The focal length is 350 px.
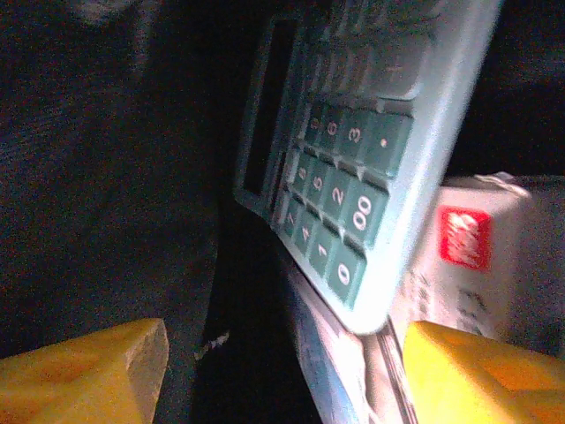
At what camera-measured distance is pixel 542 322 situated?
87 millimetres

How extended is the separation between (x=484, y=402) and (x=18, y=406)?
0.264 ft

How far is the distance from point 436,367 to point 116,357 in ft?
0.224

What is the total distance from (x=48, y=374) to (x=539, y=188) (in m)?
0.116

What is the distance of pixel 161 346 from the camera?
0.091 meters

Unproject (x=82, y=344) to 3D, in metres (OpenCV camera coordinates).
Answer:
(-0.043, 0.029, 0.075)

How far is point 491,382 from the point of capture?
6.2cm

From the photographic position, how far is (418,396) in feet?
0.279

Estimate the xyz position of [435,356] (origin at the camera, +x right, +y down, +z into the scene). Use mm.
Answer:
(35, 32, 76)

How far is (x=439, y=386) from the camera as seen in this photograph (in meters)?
0.075

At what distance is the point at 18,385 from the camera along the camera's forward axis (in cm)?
6.1

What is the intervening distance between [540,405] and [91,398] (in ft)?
0.251

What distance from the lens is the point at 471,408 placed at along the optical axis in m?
0.062

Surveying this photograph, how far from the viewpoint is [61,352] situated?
7.2 cm

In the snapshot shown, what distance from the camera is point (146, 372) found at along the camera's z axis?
82 mm

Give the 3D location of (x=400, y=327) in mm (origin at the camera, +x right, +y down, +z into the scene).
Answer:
(43, 41, 121)
